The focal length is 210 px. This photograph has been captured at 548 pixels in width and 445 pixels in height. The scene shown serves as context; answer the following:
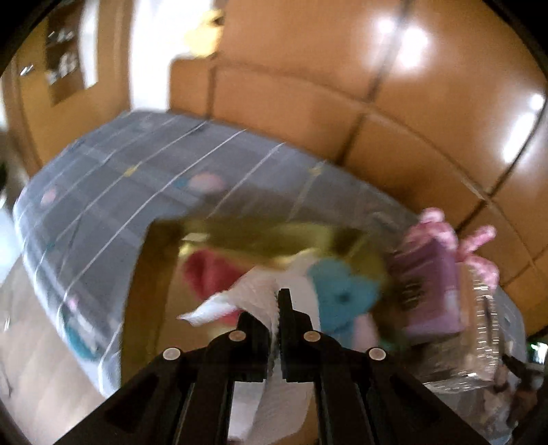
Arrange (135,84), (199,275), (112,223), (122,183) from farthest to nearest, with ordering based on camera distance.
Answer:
(135,84) > (122,183) > (112,223) > (199,275)

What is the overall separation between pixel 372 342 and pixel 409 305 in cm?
6.5

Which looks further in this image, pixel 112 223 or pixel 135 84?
pixel 135 84

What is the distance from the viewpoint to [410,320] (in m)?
0.188

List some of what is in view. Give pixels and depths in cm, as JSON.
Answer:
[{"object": "grey mat", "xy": [113, 192], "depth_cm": 29.1}]

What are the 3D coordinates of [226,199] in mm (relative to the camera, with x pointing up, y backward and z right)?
(63, -324, -72)

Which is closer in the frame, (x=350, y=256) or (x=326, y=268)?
(x=326, y=268)

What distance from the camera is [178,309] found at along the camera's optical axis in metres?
0.210

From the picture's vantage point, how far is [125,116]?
0.472 meters

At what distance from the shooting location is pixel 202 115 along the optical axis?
53.0cm

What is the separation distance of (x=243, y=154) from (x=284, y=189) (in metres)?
0.127

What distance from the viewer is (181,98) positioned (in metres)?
0.514

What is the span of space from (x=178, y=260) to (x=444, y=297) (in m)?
0.312

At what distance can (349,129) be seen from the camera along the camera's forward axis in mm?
400

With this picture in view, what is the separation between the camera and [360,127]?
383 mm

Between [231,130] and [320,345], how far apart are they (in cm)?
51.9

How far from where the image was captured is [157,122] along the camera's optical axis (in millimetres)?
460

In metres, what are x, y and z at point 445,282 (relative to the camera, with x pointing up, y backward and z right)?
(-0.049, -0.172, 0.194)
